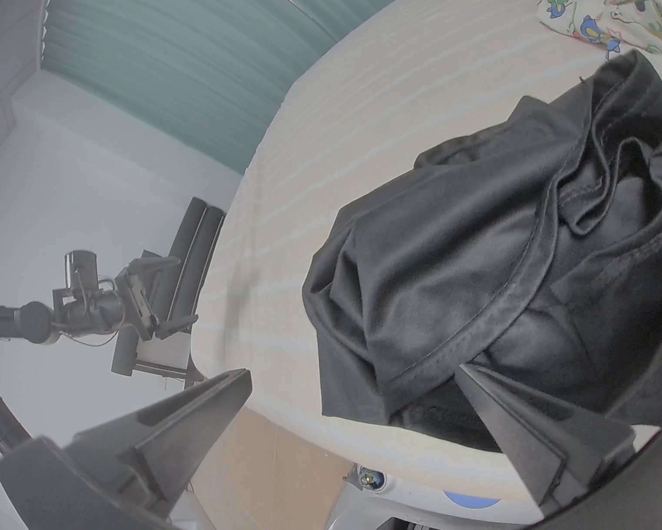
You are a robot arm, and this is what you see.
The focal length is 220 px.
1. distance camera the point at (321,183)
a: 57.0 cm
b: 32.7 cm
c: 18.8 cm
b
2. Range to the point at (290,425)?
a: 22.0 cm
b: 14.7 cm
a
3. Find the distance between the point at (167,185) and the camera.
a: 175.0 cm
b: 343.8 cm
c: 1327.1 cm
d: 675.4 cm
a
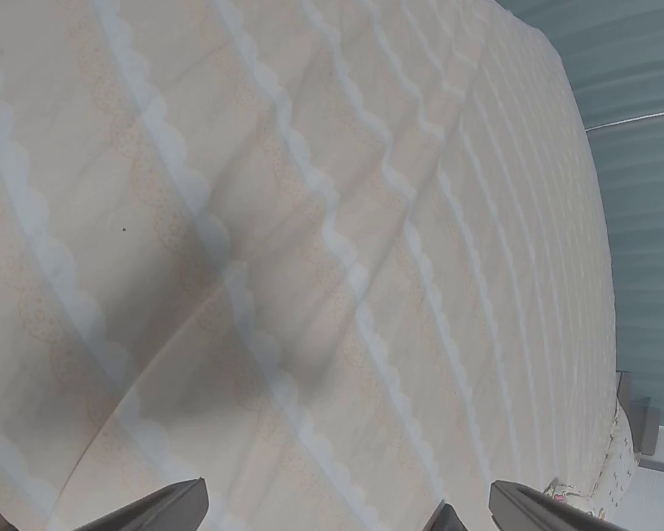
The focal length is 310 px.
4. distance camera the point at (273,366)
a: 27.6 cm
b: 6.1 cm
c: 16.6 cm
d: 10.0 cm
c
5. Range to the point at (404,465)?
a: 21.5 cm
b: 10.1 cm
a
6. Find the distance between the point at (257,453) and the camera.
a: 15.2 cm
b: 6.2 cm
c: 9.7 cm
a
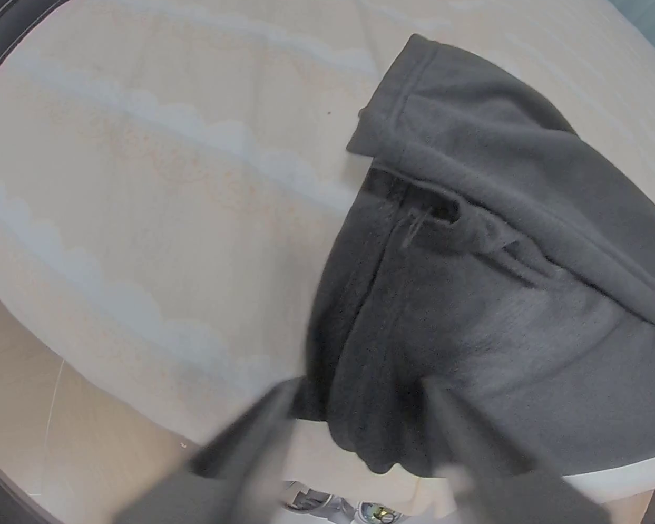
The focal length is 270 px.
7. distance camera the point at (255,201)
a: 5.6 cm
b: 32.9 cm
c: 10.1 cm
d: 18.2 cm
c
8. Range to the point at (313,20)?
a: 33.3 cm
b: 8.0 cm
c: 20.7 cm
d: 12.9 cm
d
9. Find the distance between the point at (230,118) and the camera.
a: 10.7 cm
b: 22.4 cm
a
